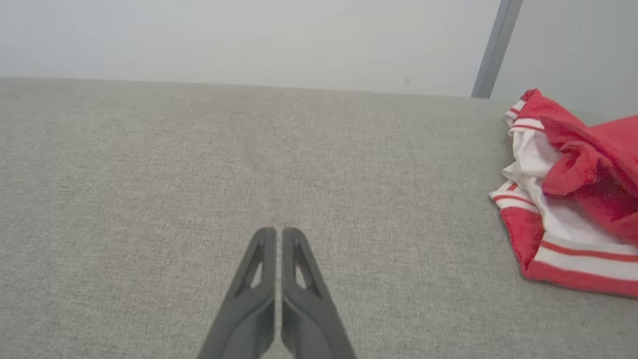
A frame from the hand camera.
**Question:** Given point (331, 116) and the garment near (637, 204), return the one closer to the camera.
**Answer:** garment near (637, 204)

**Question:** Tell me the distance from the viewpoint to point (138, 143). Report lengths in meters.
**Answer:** 0.293

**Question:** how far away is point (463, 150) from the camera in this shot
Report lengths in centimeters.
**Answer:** 32.6

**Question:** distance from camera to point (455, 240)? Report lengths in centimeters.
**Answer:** 23.9

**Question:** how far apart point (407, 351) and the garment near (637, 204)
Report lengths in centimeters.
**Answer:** 15.6

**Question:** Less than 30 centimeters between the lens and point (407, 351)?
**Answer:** Yes.

